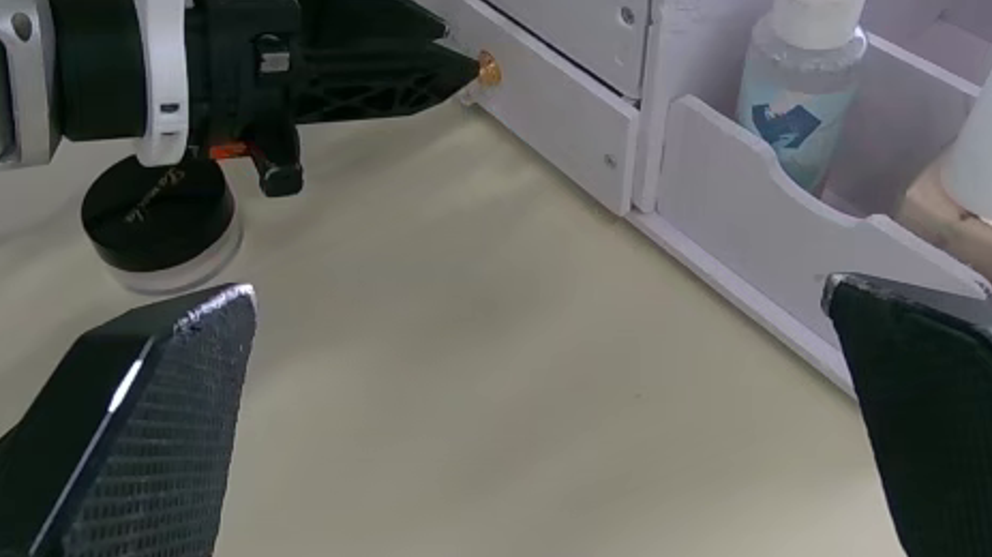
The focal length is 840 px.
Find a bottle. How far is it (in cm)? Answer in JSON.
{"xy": [806, 54], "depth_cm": 22.1}
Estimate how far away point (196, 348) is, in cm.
8.1
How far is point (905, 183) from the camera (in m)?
0.261
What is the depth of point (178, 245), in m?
0.296
